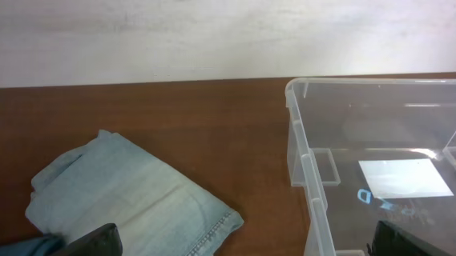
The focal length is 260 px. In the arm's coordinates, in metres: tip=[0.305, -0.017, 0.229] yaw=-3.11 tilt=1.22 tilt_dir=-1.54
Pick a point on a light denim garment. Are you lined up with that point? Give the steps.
Light denim garment: at (106, 184)
Spot straight below the gripper: below the image
Gap right in the image: about -0.184 m
Gap up in the image: about 0.157 m
Image right, in the arm's axes = (cos(yaw), sin(yaw)) = (cos(-3.11), sin(-3.11)) = (-1.000, -0.032)
Image up, in the arm's axes = (-sin(yaw), cos(yaw)) = (0.032, -1.000)
Move = gap right * image right + gap up * image up = -0.184 * (-1.000, -0.032) + 0.157 * (0.032, -1.000) = (0.189, -0.151) m
Goal = tip + move = (0.305, -0.017) + (0.189, -0.151) = (0.494, -0.168) m
Distance to move = sqrt(0.189^2 + (-0.151)^2) = 0.242 m
Lined up (within 0.02 m)? 0.242 >= 0.02, so no
